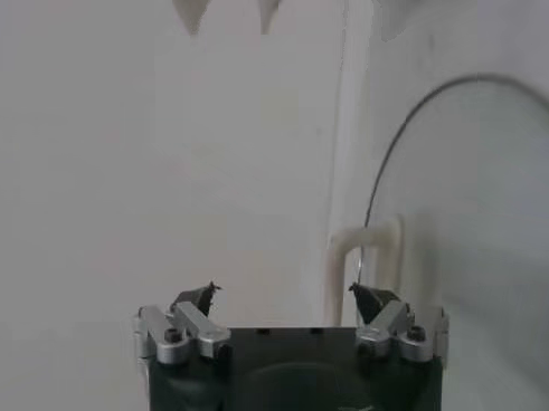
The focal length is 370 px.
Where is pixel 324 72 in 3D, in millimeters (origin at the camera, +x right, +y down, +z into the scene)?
(77, -206, 577)

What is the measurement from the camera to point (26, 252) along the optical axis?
1.736 ft

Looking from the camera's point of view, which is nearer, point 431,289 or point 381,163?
point 431,289

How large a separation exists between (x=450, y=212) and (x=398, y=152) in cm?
10.5

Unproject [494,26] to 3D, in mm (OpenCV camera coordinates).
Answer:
(131, -107, 224)

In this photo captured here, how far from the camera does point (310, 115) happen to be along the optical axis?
575 mm

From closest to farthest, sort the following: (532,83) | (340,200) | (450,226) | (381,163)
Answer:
(532,83) < (450,226) < (381,163) < (340,200)

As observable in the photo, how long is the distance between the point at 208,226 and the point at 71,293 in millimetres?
227

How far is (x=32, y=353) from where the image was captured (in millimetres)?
530

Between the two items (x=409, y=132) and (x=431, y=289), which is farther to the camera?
(x=409, y=132)

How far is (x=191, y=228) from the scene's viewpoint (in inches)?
21.89

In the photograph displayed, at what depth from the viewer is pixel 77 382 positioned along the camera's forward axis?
53.6cm

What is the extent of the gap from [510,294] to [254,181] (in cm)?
40.9

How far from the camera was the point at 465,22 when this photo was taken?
0.254m

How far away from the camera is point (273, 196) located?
22.42 inches

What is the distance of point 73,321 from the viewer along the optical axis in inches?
21.12

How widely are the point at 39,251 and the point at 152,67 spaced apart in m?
0.322

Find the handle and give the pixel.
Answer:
(335, 275)
